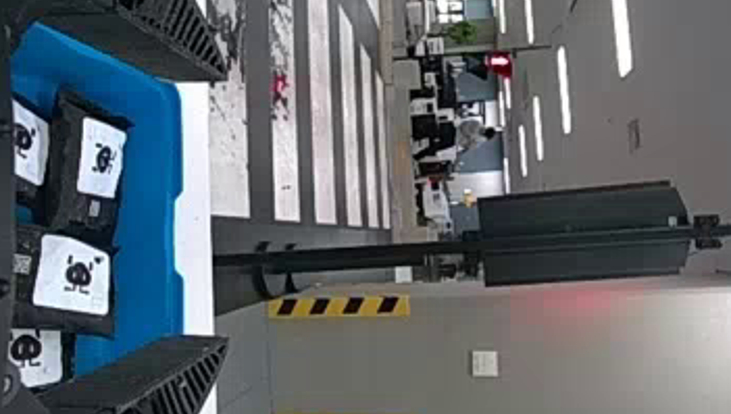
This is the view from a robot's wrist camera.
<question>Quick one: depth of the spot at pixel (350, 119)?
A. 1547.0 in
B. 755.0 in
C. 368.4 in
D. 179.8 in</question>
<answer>D</answer>
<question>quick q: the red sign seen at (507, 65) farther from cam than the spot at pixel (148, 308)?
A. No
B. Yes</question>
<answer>B</answer>
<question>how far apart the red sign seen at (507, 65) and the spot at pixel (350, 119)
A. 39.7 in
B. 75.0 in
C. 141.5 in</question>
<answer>C</answer>
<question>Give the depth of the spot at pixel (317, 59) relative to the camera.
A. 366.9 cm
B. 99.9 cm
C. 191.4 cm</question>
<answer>A</answer>
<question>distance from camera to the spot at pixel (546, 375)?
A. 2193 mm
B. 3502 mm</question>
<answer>A</answer>
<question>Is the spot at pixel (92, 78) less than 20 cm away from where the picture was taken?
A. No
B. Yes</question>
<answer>A</answer>
